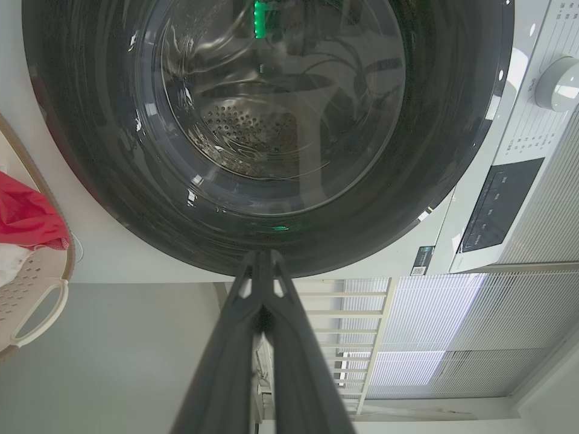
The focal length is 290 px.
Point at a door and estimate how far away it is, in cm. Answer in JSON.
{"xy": [449, 156], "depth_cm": 31.2}
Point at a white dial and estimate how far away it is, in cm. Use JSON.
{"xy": [563, 85], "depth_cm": 30.1}
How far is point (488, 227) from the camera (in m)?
0.40
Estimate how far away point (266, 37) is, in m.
0.32
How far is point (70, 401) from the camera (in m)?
0.67
